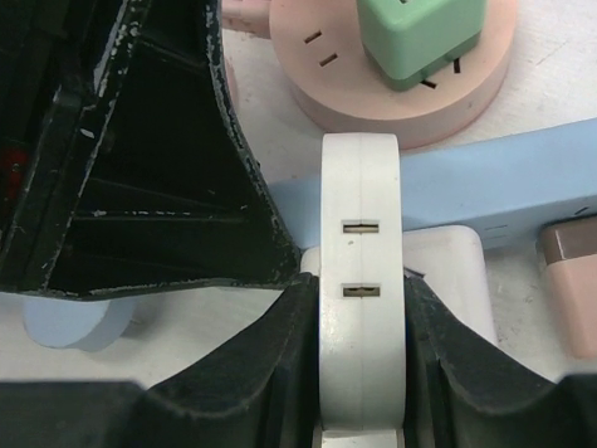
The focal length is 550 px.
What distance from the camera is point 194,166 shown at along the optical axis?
0.143 meters

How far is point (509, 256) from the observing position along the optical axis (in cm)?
21.0

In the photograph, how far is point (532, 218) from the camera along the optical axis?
0.547 ft

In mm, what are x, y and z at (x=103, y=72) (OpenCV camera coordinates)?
(-37, -29, 111)

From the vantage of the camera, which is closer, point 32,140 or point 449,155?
point 32,140

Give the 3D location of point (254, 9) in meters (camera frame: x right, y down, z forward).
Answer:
(-0.019, -0.095, 0.245)

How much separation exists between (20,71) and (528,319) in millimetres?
182

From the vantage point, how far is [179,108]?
131 mm

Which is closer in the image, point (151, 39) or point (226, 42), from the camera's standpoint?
point (151, 39)

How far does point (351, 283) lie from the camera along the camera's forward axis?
10.2 cm

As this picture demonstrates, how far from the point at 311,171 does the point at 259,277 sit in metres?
0.074

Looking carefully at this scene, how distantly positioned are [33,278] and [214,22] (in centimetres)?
7.0

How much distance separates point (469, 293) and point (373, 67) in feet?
0.336

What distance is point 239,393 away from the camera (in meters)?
0.073

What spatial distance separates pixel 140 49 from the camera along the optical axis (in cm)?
11.7

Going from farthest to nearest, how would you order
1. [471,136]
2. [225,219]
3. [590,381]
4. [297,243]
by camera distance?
[471,136] → [297,243] → [225,219] → [590,381]

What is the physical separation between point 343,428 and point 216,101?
7.8 centimetres

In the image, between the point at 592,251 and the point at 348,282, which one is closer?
the point at 348,282

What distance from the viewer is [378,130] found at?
211mm

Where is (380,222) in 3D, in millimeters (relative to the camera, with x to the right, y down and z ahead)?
(16, 0, 105)

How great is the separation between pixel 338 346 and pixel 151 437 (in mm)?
62

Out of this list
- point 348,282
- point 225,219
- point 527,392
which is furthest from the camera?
point 225,219

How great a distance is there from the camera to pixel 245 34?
0.261 metres
